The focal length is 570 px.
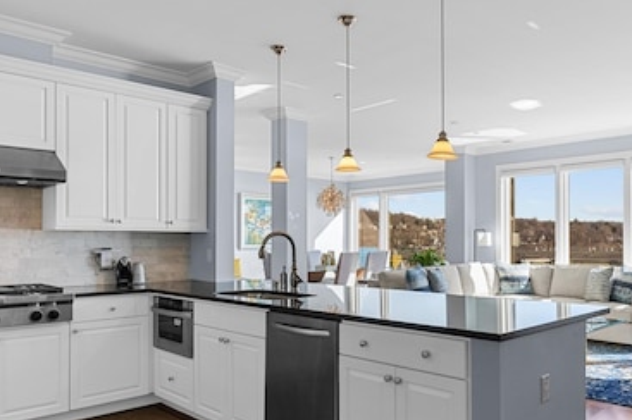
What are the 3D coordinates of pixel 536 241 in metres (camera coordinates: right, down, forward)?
(3.34, 0.48, 8.30)

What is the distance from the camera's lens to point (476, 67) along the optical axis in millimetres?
4864

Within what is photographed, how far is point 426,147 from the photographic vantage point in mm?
8713

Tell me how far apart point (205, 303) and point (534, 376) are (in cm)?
218

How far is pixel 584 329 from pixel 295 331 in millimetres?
1414

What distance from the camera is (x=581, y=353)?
2512mm

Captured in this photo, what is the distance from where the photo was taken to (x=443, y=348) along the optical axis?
217cm

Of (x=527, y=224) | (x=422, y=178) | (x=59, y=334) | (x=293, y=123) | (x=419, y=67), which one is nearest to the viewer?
(x=59, y=334)

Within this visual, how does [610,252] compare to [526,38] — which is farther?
[610,252]

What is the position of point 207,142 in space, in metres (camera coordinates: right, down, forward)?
(-0.89, -0.56, 4.99)

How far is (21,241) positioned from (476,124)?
511 cm

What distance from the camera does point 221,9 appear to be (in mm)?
3834

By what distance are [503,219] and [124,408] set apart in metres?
6.28

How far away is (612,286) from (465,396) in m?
5.43

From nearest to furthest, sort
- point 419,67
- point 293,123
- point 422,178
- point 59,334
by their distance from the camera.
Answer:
point 59,334
point 419,67
point 293,123
point 422,178

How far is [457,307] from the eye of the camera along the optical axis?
8.96 ft

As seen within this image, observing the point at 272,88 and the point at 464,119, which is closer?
the point at 272,88

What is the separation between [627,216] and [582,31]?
4.15 metres

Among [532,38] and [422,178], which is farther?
[422,178]

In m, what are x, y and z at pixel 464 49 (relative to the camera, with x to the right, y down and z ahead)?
(1.16, -1.24, 4.42)

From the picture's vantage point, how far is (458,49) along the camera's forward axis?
14.5 feet

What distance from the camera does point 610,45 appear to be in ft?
13.9

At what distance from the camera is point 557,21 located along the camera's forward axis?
12.6 ft
